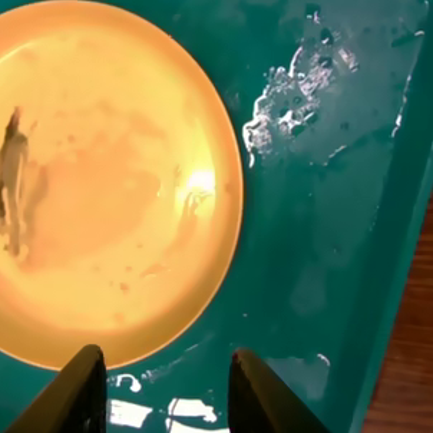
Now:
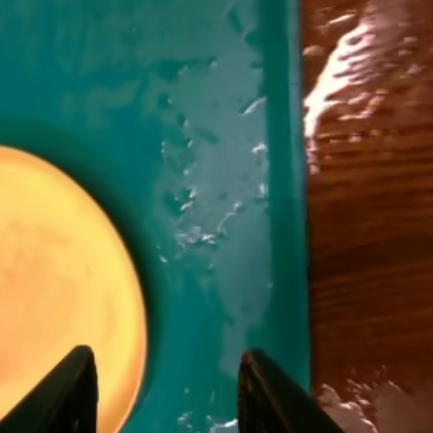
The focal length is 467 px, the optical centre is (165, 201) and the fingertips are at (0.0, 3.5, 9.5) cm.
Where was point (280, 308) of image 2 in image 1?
[372, 254]
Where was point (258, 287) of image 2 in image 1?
[356, 228]
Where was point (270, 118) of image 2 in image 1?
[422, 58]
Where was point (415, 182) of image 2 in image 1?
out of view
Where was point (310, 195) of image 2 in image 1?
out of view
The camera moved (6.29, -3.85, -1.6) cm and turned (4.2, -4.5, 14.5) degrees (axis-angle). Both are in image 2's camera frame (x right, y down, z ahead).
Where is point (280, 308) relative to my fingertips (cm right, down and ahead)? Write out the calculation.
Same point in image 1: (372, 254)
Lens distortion: small
Corrected for the turn = (372, 254) rotated by (-4.2, 4.5, -14.5) degrees = (430, 230)
Shift in x = 430 - 280 = 150 px
Pixels from centre = 430 - 165 = 265 px
Depth = (focal length · move right - pixels from centre · move ahead) / shift = (467 · 6.29 - 265 · (-1.6)) / 150 = (2937.43 - (-424)) / 150 = 3361.43 / 150 = 22.4 cm
Right of the camera = (x - centre x) · depth / focal length = (280 - 165) · 22.4 / 467 = 5.5 cm
Down from the camera = (y - centre y) · depth / focal length = (308 - 201) · 22.4 / 467 = 5.1 cm
Offset = (right, down, depth) - fingertips = (5.5, 5.1, 22.4) - (0.0, 3.5, 9.5) = (5.5, 1.6, 12.9) cm
Would closing now pinch that exact spot? no
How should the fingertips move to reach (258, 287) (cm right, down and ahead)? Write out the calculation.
Same point in image 1: (356, 228)
Lens distortion: small
Corrected for the turn = (356, 228) rotated by (-4.2, 4.5, -14.5) degrees = (406, 208)
Shift in x = 406 - 258 = 148 px
Pixels from centre = 406 - 165 = 241 px
Depth = (focal length · move right - pixels from centre · move ahead) / shift = (467 · 6.29 - 241 · (-1.6)) / 148 = (2937.43 - (-385.6)) / 148 = 3323.03 / 148 = 22.5 cm
Right of the camera = (x - centre x) · depth / focal length = (258 - 165) · 22.5 / 467 = 4.5 cm
Down from the camera = (y - centre y) · depth / focal length = (287 - 201) · 22.5 / 467 = 4.1 cm
Offset = (right, down, depth) - fingertips = (4.5, 4.1, 22.5) - (0.0, 3.5, 9.5) = (4.5, 0.6, 13.0) cm
Would closing now pinch that exact spot? no
